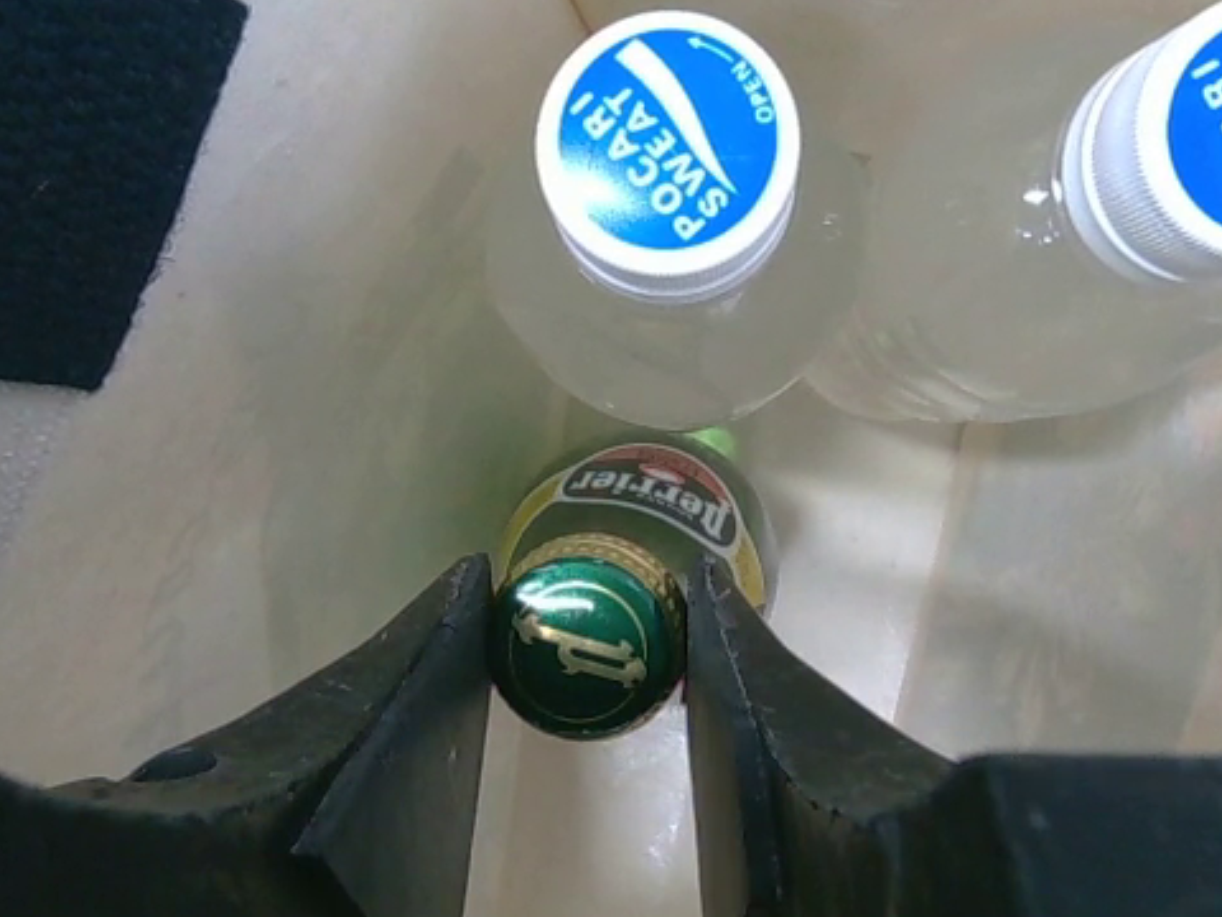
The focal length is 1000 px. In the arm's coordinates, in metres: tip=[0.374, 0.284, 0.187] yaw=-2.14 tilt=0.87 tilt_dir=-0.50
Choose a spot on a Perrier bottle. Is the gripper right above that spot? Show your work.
Perrier bottle: pixel (607, 541)
Going straight down, the gripper lands at: (586, 585)
Offset right in the picture ≈ 0.004 m
Offset up in the picture ≈ 0.007 m
Picture right, in the arm's axes = (cos(yaw), sin(yaw)) = (cos(-2.14), sin(-2.14)) = (-0.539, -0.842)
Picture up, in the arm's axes = (-sin(yaw), cos(yaw)) = (0.842, -0.539)
Move = offset right * picture right + offset up * picture up = 0.004 * (-0.539, -0.842) + 0.007 * (0.842, -0.539) = (0.004, -0.007) m
Target = tip + move = (0.374, 0.284) + (0.004, -0.007) = (0.378, 0.277) m
Distance to move = sqrt(0.004^2 + (-0.007)^2) = 0.008 m
Lined up (within 0.02 m)? 0.008 < 0.02, so yes
